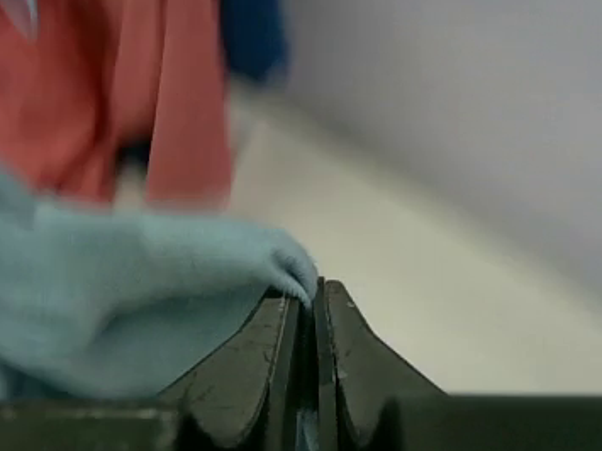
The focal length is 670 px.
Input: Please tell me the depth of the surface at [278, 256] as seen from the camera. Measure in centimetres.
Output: I'd estimate 14.3 centimetres.
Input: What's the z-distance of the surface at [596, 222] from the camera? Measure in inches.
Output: About 24.3 inches.
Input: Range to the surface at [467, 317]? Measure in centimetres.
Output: Maybe 68.3 centimetres.
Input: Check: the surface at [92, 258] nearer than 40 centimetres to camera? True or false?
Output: True.
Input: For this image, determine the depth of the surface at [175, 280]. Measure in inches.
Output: The surface at [175, 280] sits about 6.3 inches away.
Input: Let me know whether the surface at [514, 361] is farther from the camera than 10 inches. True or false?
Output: True.
